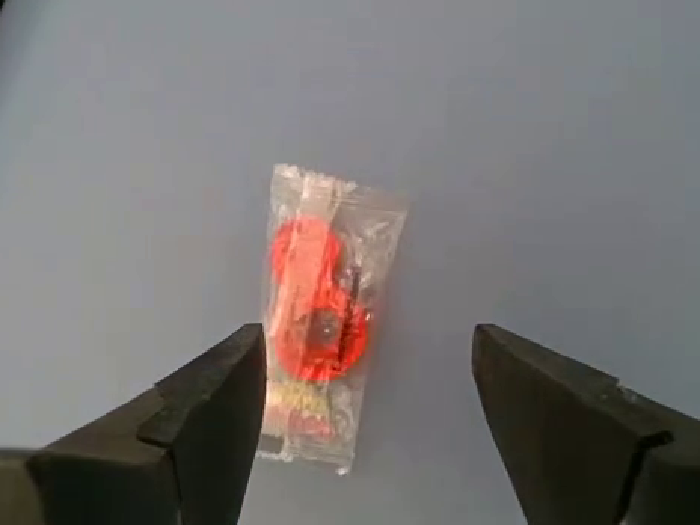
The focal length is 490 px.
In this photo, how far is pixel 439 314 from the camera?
12.5 centimetres

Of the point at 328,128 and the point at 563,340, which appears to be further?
the point at 328,128

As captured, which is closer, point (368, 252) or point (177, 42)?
point (368, 252)

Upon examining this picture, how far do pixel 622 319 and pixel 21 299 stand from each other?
17.9cm

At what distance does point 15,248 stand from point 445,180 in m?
0.145

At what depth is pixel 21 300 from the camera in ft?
0.522

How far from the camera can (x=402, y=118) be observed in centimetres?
13.2

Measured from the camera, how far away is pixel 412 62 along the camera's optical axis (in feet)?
0.437

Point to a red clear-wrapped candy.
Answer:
(323, 314)

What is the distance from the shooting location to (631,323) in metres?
0.114

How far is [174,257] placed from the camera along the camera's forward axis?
146mm

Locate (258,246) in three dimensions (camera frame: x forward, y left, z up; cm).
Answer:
(13.9, 2.6, 0.5)

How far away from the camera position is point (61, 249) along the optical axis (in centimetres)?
15.7

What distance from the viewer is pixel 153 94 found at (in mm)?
154

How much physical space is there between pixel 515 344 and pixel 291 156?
0.081 meters

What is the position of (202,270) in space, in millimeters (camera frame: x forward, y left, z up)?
(143, 44, -2)

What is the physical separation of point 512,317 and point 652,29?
0.249ft

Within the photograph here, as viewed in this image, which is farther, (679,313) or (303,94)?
(303,94)
